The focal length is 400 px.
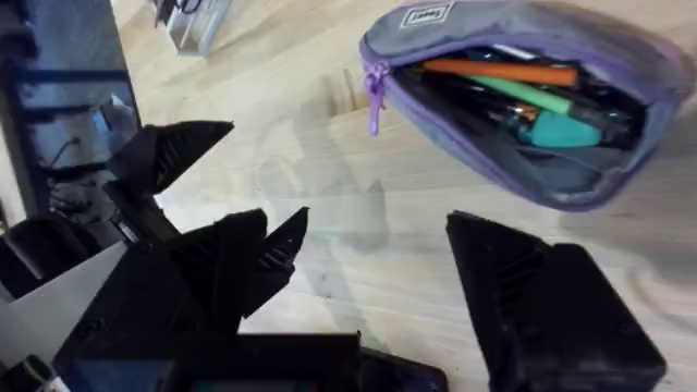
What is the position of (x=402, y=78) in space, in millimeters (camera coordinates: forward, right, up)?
(277, 34, 78)

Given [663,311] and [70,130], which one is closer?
[663,311]

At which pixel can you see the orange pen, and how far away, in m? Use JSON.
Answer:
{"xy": [501, 72], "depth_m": 0.264}

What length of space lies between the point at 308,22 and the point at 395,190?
21.0 cm

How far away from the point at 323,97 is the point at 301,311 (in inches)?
12.69

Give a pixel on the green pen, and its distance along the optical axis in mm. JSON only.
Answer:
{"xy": [523, 98], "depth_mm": 267}

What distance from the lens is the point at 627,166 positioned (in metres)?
0.23

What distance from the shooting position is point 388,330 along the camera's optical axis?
1.563 ft

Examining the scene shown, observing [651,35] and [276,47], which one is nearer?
[651,35]

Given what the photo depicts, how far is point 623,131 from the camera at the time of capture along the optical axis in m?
0.24

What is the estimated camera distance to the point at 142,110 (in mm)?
806

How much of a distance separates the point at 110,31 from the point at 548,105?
373.4cm

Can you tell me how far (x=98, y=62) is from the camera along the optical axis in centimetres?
348.4

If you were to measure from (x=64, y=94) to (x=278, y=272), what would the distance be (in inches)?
178.02

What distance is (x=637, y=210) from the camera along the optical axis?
276mm

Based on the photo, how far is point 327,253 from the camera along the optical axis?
51.8 centimetres

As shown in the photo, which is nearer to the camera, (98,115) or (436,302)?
(436,302)

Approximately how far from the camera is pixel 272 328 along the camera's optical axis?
66.4 cm

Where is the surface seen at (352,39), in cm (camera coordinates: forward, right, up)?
(40.6, -0.1, 15.4)
